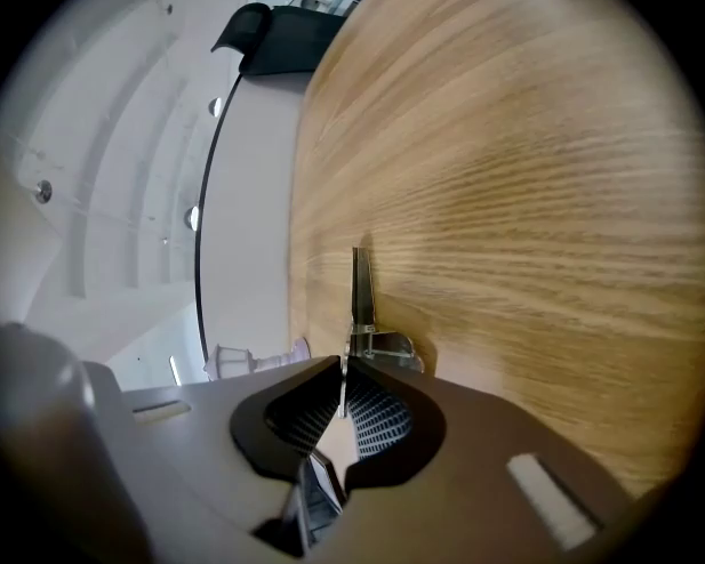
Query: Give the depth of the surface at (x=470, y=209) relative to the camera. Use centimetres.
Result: approximately 7.2 centimetres
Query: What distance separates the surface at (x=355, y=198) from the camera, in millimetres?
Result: approximately 157 millimetres
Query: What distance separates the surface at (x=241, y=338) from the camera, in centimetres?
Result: approximately 41.0 centimetres
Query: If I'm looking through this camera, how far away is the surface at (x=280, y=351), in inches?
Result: approximately 18.2 inches
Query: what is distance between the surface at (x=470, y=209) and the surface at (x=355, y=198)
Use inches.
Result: approximately 4.4 inches
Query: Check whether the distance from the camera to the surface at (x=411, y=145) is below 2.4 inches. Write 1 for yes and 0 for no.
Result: 0
